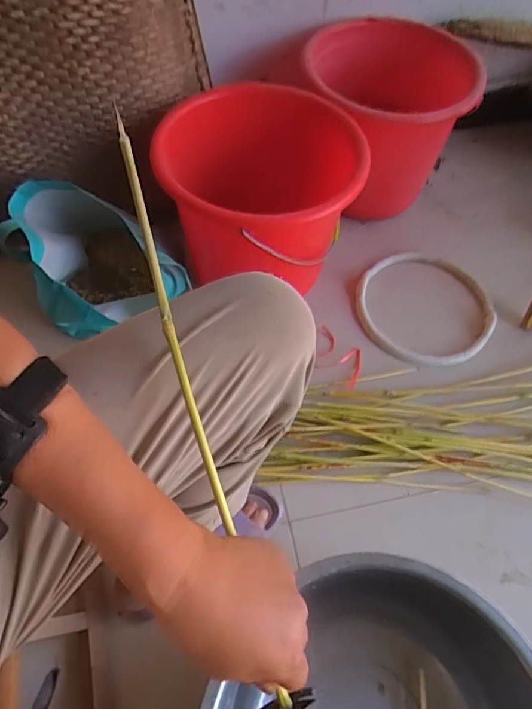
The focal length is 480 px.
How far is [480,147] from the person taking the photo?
131.7 cm

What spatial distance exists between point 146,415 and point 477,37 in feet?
3.80

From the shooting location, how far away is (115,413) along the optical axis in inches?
13.70

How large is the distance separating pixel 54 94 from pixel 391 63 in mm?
623

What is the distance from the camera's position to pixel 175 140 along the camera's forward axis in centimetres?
78.5

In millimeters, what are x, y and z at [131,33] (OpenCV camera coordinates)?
(-204, -488, 726)

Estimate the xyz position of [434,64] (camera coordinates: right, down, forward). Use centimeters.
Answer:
(32.2, -55.2, 91.1)

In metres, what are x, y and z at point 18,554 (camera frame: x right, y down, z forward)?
(-0.172, 0.139, 0.332)

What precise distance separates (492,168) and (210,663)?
1456 mm

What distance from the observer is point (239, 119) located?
0.82 m

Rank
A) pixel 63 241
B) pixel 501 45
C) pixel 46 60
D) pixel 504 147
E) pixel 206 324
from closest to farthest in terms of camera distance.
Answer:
pixel 206 324 → pixel 46 60 → pixel 63 241 → pixel 501 45 → pixel 504 147

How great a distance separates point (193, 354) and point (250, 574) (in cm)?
15.7

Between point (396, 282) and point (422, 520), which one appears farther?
point (396, 282)

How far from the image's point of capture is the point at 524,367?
2.873ft

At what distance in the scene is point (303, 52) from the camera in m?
0.95

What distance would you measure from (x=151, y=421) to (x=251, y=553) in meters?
0.12

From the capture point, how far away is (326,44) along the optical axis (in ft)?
3.08

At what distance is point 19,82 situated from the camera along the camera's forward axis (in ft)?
2.42

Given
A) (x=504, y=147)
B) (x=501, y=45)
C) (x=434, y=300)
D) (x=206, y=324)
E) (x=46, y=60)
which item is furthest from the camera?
(x=504, y=147)

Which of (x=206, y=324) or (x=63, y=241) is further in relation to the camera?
(x=63, y=241)

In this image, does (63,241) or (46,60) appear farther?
(63,241)

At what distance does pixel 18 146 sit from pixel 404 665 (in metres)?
0.97

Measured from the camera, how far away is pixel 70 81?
0.76 metres
